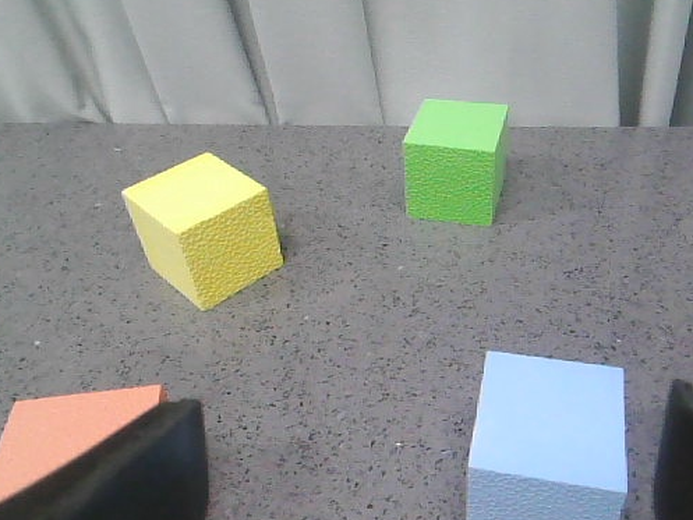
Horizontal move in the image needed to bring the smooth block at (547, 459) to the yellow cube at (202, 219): left.
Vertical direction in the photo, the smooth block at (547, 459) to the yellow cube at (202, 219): up.
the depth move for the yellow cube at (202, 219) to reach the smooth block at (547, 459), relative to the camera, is closer
